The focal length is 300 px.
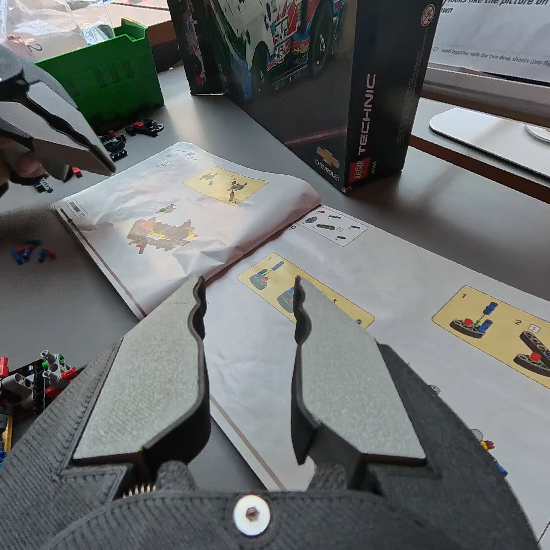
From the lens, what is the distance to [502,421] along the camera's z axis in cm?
15.1

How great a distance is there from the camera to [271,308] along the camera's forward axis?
0.213 m

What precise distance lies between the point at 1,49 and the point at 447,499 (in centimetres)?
43.7

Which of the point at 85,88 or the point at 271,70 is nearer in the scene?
the point at 271,70

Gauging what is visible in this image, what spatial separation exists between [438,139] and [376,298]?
244 mm

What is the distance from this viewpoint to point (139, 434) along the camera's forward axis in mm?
60

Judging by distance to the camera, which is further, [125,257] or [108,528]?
[125,257]

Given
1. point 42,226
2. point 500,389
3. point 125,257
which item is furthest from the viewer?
point 42,226

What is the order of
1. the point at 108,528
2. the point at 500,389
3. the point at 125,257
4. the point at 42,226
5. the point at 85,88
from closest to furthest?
the point at 108,528
the point at 500,389
the point at 125,257
the point at 42,226
the point at 85,88

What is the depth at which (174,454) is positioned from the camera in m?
0.062

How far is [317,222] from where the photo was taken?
27.4 centimetres

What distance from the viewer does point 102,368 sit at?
7.7cm

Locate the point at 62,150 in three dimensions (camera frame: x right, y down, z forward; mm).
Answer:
(-194, -111, 273)

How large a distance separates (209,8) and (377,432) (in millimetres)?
591

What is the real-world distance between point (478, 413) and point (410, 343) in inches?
1.86

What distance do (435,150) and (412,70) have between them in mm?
107

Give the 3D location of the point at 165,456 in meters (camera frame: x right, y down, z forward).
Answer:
(-0.024, 0.040, 0.060)

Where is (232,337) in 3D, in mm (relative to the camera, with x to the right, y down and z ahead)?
(-29, 43, 199)

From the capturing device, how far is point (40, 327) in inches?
8.99

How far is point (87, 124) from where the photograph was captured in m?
0.295

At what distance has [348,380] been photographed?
0.261 ft

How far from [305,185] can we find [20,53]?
554 millimetres
